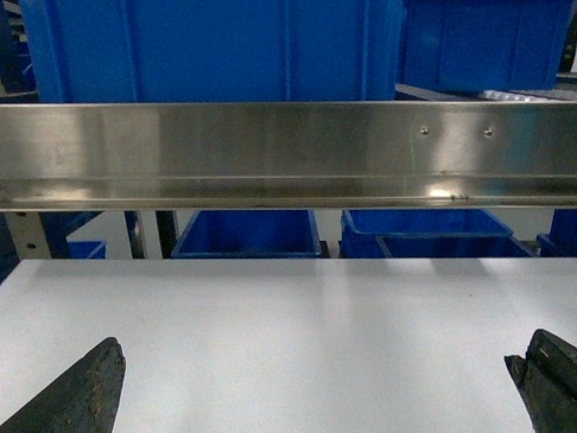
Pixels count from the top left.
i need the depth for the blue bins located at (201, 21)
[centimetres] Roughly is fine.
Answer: 42 cm.
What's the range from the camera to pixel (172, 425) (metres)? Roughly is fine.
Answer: 0.34 m.
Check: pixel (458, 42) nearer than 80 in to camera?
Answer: Yep.
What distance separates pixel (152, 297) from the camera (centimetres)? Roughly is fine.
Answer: 48 cm.
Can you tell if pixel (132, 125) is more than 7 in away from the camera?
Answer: Yep.
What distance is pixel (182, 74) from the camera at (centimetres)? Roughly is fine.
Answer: 43 cm.
